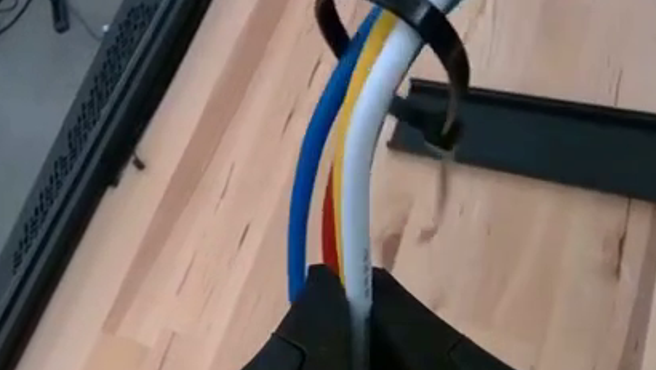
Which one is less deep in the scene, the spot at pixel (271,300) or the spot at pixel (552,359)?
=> The spot at pixel (552,359)
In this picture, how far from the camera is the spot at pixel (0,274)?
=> About 724 mm
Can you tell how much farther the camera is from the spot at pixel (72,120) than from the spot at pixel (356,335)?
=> About 732 mm
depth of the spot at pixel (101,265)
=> About 359 mm
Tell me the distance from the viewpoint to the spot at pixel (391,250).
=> About 309 mm
